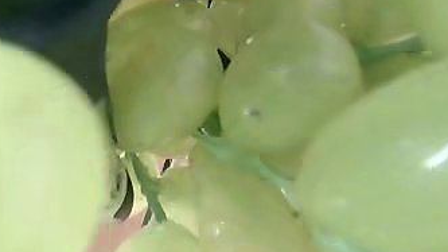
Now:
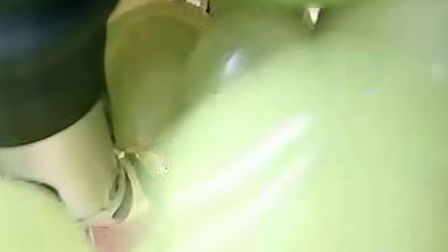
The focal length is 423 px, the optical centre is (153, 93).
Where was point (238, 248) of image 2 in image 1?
out of view
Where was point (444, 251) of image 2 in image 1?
out of view
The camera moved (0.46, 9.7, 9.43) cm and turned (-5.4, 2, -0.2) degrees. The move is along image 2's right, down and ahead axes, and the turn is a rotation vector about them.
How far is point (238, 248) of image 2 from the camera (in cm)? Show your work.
Same point in image 1: out of view, so can't triangulate
Depth by eye ≈ 6.9 cm
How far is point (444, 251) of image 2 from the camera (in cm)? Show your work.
Same point in image 1: out of view, so can't triangulate
Depth by eye ≈ 6.5 cm
